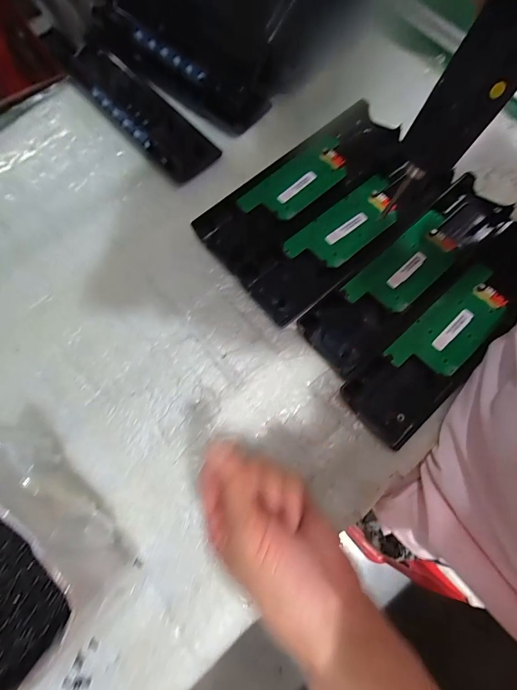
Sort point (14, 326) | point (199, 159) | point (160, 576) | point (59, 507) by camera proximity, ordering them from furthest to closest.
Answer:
point (199, 159), point (14, 326), point (160, 576), point (59, 507)

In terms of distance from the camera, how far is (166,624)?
241mm

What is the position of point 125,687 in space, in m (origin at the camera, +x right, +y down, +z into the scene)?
(-0.096, 0.247, 0.231)

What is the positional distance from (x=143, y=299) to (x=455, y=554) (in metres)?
0.339

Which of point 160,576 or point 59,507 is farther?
point 160,576

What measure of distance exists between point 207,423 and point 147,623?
0.497 ft

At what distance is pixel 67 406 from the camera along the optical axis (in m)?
0.286

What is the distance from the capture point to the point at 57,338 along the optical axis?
1.004ft

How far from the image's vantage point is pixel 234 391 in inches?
11.43

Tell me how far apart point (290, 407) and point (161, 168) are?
0.292 m

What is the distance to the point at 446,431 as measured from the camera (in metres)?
0.268

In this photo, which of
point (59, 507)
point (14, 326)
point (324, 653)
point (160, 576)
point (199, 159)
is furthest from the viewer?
point (199, 159)

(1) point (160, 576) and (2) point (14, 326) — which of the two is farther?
(2) point (14, 326)

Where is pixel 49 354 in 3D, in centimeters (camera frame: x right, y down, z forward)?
(-19.8, 0.9, 30.3)

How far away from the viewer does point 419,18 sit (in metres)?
0.403

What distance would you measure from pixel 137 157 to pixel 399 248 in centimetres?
30.0

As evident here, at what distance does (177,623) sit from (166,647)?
0.016 metres

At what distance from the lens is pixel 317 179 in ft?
1.116

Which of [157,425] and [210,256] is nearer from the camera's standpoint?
[157,425]

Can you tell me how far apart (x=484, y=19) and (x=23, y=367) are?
39.3 cm

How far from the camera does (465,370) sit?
280 mm

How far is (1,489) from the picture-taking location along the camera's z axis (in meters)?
0.207

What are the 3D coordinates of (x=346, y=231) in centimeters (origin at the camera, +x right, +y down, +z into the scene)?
(8.9, -11.4, 32.2)
